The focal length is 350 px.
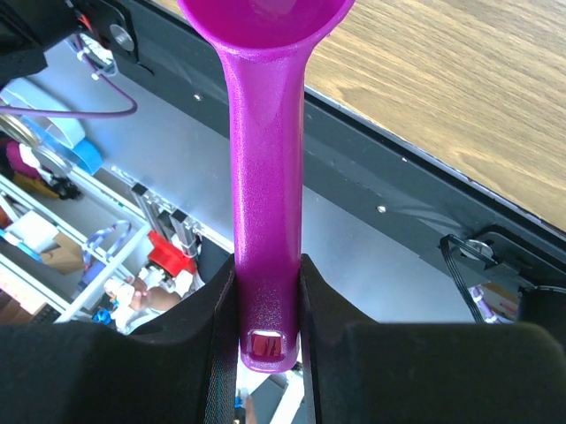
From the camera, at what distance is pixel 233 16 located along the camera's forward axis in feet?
0.330

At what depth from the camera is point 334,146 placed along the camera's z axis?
34.2cm

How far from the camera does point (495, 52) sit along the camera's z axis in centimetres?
20.0

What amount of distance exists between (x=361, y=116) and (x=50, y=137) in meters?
0.747

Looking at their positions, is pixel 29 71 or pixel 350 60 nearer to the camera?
pixel 350 60

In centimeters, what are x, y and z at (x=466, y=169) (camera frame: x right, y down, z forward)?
(14.5, -3.6, 27.5)

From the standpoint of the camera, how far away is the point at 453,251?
35.7 centimetres

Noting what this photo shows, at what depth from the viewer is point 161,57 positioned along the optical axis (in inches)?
15.03

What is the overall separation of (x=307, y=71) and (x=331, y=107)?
0.039m

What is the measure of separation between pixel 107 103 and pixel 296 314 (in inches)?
22.39

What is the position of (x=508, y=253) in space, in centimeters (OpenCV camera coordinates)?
(20.5, 3.6, 31.6)

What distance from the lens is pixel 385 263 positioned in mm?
466

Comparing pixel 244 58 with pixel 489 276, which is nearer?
pixel 244 58

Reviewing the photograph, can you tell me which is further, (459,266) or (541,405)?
(459,266)

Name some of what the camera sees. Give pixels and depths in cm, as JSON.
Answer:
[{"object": "magenta scoop", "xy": [265, 159], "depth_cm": 10.6}]

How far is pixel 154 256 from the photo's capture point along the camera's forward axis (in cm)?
106.7

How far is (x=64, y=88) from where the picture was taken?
2.014 feet

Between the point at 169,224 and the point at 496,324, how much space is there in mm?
1012
